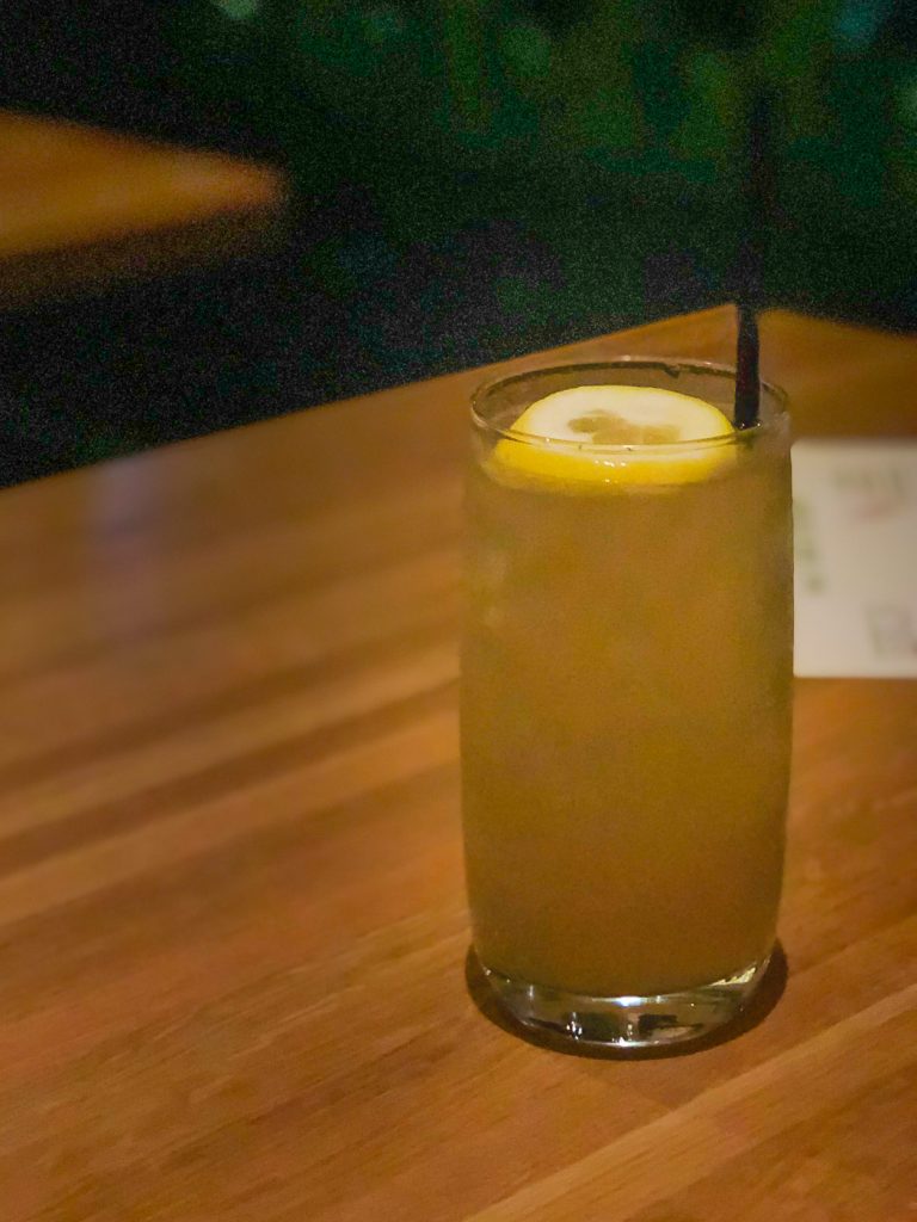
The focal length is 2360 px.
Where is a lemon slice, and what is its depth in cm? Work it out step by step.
Location: (614, 440)
Edge pixels: (494, 448), (731, 433)
Size in pixels = √((731 − 494)² + (448 − 433)²) = 237 px
True size ≈ 5.0 cm
Distance from the camera = focal length × true size ÷ size in pixels = 2360 × 5.0 ÷ 237 = 49.8 cm
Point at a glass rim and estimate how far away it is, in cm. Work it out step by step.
Location: (627, 446)
Edge pixels: (471, 405), (786, 405)
Size in pixels = 786 − 471 = 315 px
True size ≈ 6.9 cm
Distance from the camera = focal length × true size ÷ size in pixels = 2360 × 6.9 ÷ 315 = 51.7 cm
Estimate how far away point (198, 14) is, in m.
0.499
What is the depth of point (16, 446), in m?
0.484
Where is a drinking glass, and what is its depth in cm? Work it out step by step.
Location: (627, 714)
Edge pixels: (622, 1047), (638, 362)
Size in pixels = √((638 − 622)² + (1047 − 362)²) = 685 px
True size ≈ 14.8 cm
Distance from the camera = focal length × true size ÷ size in pixels = 2360 × 14.8 ÷ 685 = 51.0 cm
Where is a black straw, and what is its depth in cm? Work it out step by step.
Location: (754, 259)
Edge pixels: (744, 427), (756, 76)
Size in pixels = √((756 − 744)² + (427 − 76)²) = 351 px
True size ≈ 7.3 cm
Distance from the camera = focal length × true size ÷ size in pixels = 2360 × 7.3 ÷ 351 = 49.1 cm
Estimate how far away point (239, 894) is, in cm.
58.4
